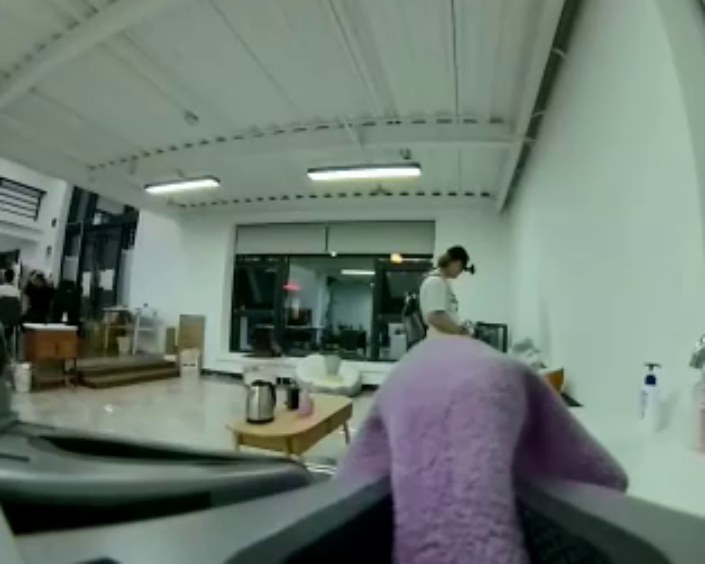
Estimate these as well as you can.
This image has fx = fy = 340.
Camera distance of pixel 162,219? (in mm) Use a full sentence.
Along the camera's viewing axis, pixel 162,219 is 5511 mm out.
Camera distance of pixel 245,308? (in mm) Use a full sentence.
Along the camera's viewing axis, pixel 245,308 is 5033 mm out.
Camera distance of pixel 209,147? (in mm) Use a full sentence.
Along the camera's viewing axis, pixel 209,147 is 3782 mm out.
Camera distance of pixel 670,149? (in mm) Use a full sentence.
Along the camera's viewing axis, pixel 670,149 is 641 mm out.
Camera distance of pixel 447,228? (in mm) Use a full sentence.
Along the camera's viewing axis, pixel 447,228 is 4256 mm out.
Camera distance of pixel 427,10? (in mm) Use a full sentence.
Along the camera's viewing axis, pixel 427,10 is 1755 mm out.
